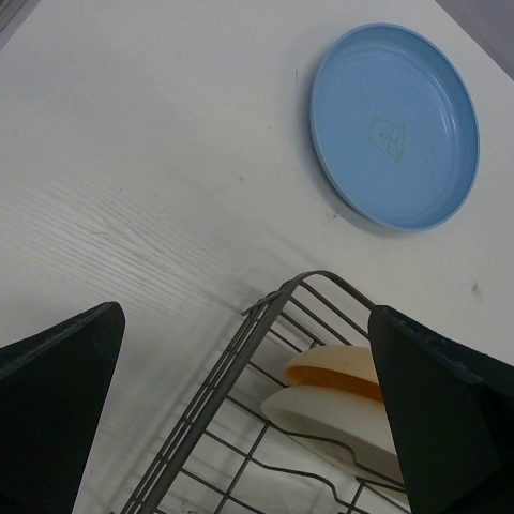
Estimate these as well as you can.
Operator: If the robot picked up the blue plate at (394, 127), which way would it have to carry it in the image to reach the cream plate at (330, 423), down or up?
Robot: Down
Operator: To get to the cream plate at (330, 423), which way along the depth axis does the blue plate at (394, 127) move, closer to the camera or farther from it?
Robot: Closer
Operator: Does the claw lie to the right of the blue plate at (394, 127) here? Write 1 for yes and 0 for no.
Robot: 0
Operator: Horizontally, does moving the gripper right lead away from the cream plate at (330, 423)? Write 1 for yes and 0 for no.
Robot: 0
